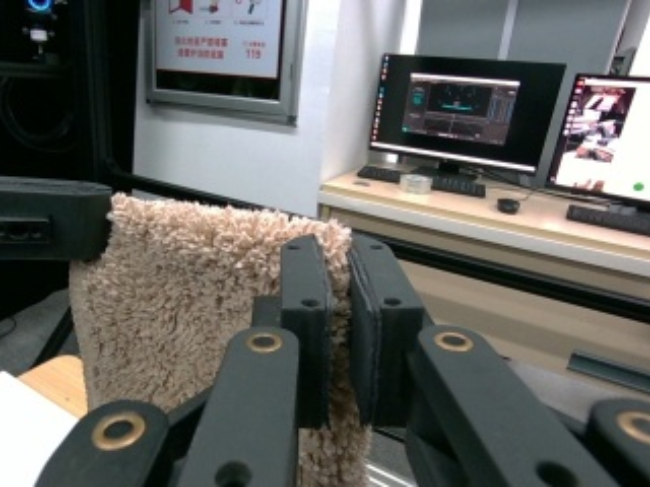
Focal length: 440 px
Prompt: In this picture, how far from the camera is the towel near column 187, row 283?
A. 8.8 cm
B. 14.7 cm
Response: B

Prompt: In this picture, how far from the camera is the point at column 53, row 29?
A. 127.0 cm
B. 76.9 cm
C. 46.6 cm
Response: A

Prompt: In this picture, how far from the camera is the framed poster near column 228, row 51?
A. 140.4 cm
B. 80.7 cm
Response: A

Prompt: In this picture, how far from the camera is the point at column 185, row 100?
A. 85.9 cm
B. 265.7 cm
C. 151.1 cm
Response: C

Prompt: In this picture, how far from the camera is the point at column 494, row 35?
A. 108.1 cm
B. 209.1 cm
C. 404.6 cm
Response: B

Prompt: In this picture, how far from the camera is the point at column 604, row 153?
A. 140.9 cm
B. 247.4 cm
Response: A

